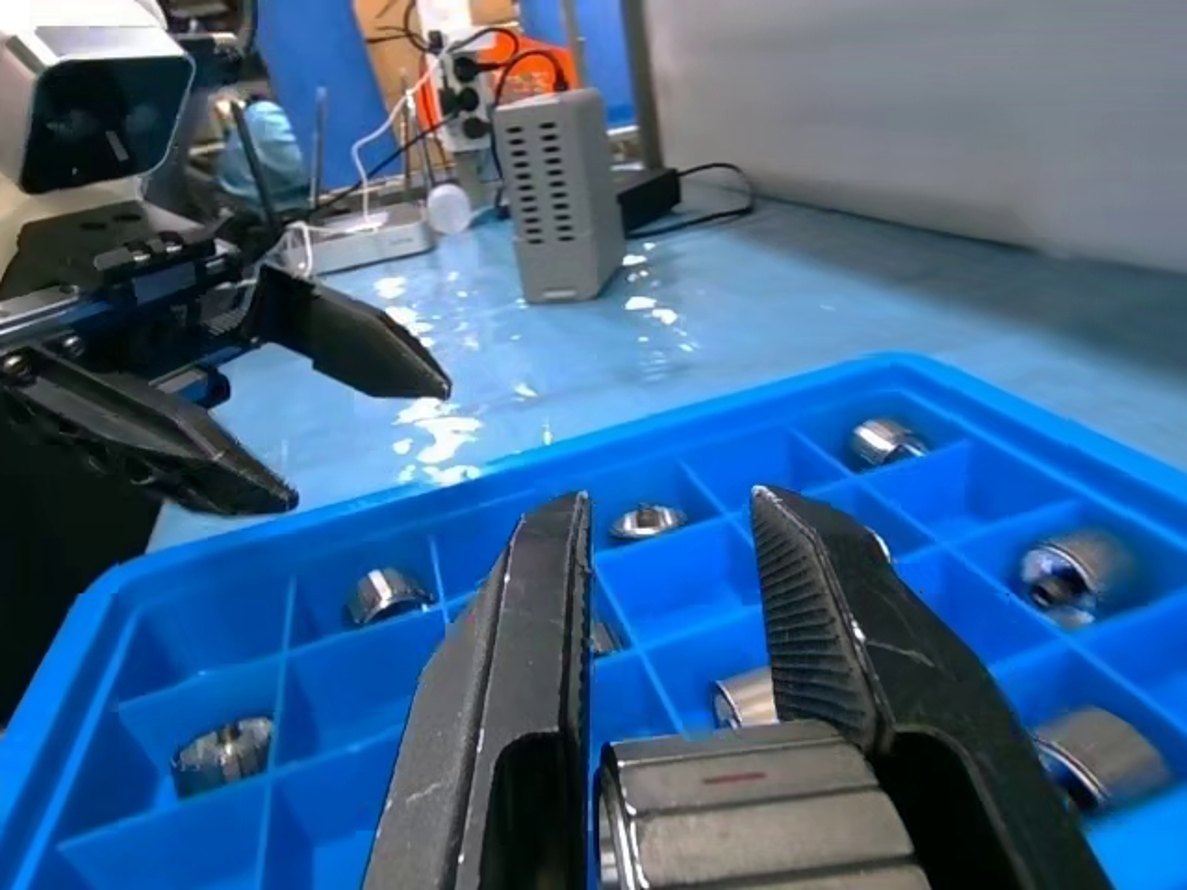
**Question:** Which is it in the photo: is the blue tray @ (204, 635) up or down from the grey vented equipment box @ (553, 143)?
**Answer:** down

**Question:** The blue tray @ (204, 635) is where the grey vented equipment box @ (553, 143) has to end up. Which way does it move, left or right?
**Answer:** left

